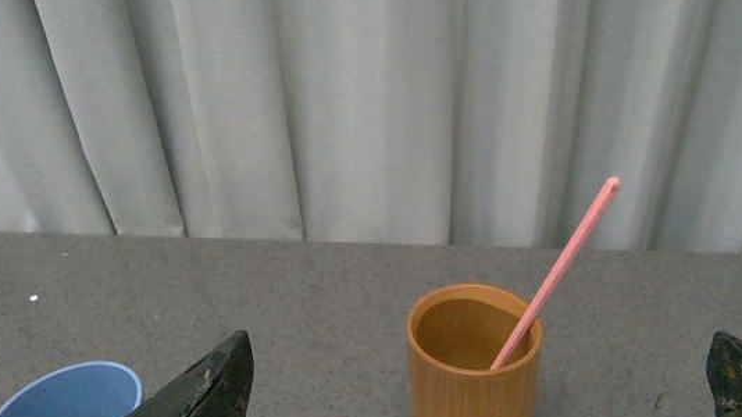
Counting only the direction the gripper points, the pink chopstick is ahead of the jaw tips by 18 cm.
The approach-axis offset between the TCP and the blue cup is 15 cm.
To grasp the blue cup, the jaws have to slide left.
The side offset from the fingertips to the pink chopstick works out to 9 cm right.
